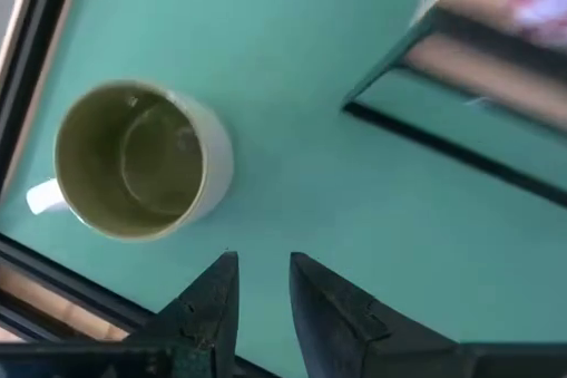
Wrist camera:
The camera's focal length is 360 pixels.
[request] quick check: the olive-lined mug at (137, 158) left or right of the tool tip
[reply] left
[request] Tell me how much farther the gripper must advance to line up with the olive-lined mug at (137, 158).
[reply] about 18.2 cm
